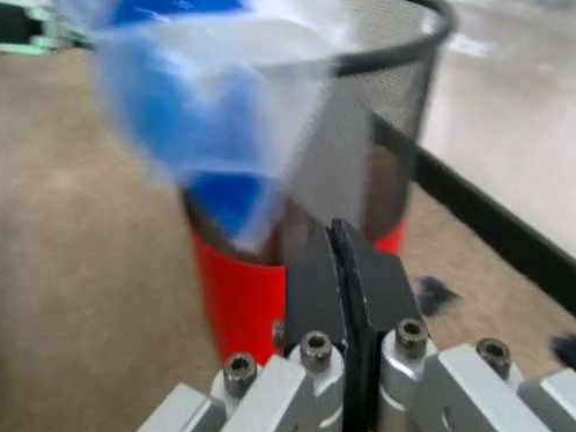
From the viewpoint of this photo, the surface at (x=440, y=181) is 58.8 cm away.
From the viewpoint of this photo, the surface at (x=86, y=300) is 46.4 cm away.
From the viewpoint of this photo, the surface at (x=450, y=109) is 55.7 cm away.
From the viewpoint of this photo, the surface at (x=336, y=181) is 22.6 cm away.
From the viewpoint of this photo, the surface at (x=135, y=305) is 45.8 cm away.
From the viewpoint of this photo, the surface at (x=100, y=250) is 53.3 cm away.
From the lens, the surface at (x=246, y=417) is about 6.7 cm away.
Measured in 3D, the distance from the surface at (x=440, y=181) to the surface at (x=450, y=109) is 8.5 cm.
